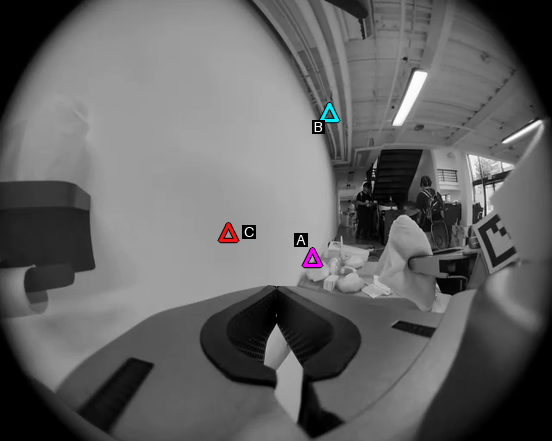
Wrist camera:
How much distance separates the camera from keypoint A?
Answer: 116.9 cm
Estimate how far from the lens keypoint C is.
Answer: 33.8 cm
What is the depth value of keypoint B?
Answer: 165.2 cm
